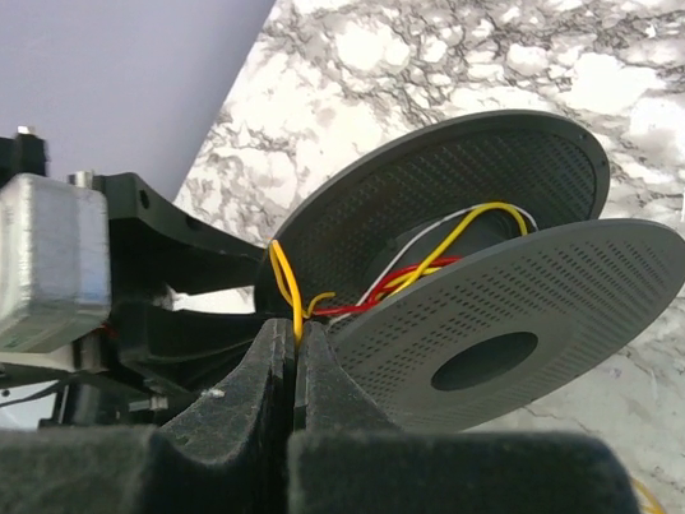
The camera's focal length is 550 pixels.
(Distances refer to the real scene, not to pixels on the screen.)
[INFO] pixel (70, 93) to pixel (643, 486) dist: 65.8 cm
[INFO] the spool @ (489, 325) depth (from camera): 22.9 cm
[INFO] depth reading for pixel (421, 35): 50.2 cm
